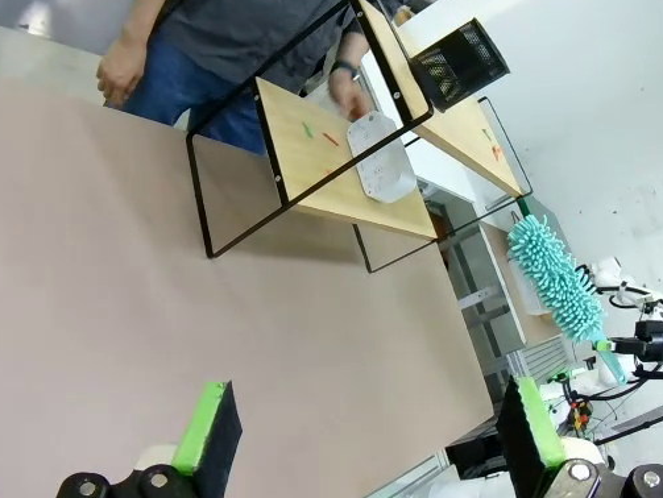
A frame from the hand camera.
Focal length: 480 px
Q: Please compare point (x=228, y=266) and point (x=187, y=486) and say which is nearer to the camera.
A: Point (x=187, y=486)
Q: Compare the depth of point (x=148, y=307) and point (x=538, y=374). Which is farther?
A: Point (x=538, y=374)
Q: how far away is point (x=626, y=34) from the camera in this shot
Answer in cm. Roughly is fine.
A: 223 centimeters
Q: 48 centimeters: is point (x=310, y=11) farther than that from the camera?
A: Yes
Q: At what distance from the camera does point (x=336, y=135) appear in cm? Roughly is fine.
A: 74 centimeters
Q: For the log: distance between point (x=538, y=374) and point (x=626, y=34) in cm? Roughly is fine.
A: 201 centimeters
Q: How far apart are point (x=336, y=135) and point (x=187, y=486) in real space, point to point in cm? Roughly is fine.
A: 69 centimeters
